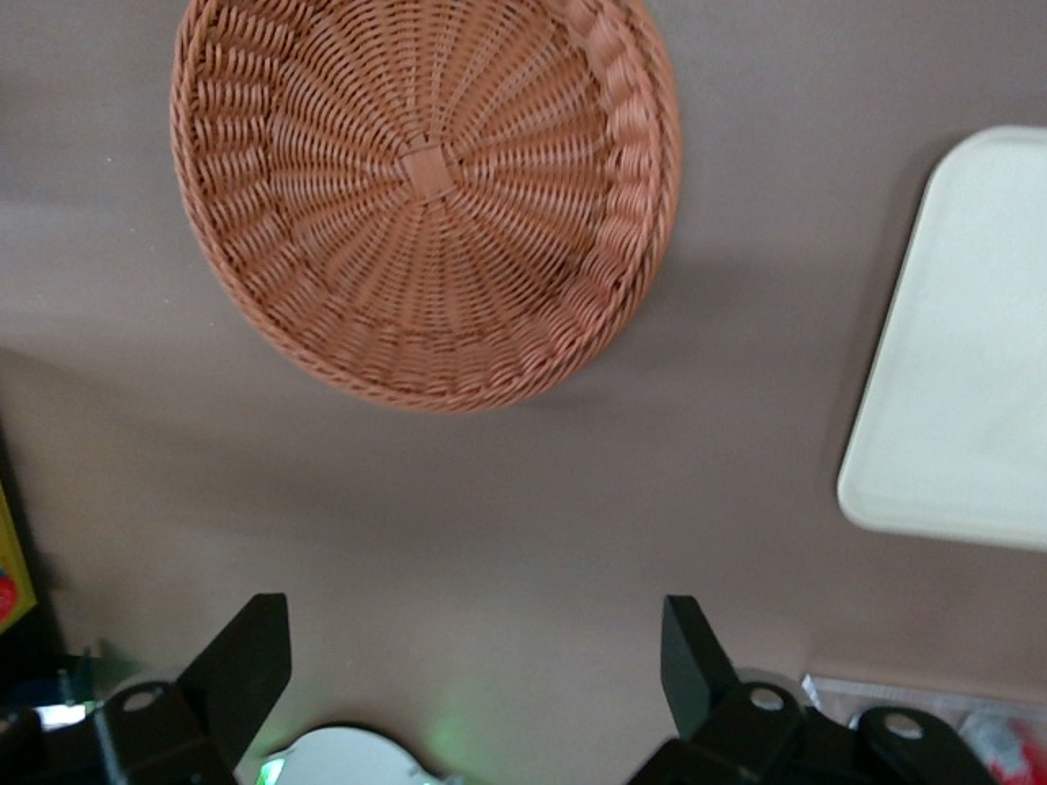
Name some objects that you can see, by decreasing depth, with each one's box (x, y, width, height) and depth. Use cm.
1. white plastic tray: [838, 128, 209, 422], 43.3 cm
2. brown wicker basket: [172, 0, 509, 410], 40.9 cm

